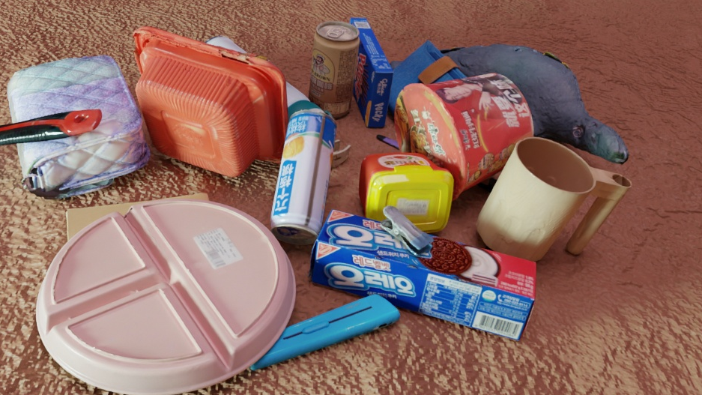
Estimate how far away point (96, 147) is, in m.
0.745
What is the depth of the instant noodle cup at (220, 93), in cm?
76.2
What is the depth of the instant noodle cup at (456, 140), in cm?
77.8
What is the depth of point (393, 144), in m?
0.832
